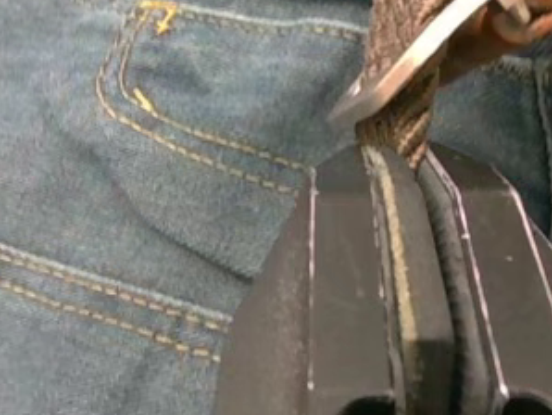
1. How far from the camera would you say the silver buckle at [439, 36] is, in meters? Tell me briefly.
Somewhere near 0.084 m.
2. Under 0.04 m from the camera, point [510, 191]?
No.
3. I need the actual distance from the silver buckle at [439, 36] to point [482, 319], not the on-screen one. (in meters) Tell me briefly.
Just about 0.037 m.
4. Point [482, 319] or point [286, 186], farther from camera? Answer in a sentence.
Point [286, 186] is farther.
5. Does point [69, 369] or point [28, 34] sit farther from the camera? Tell me briefly.
Point [28, 34].
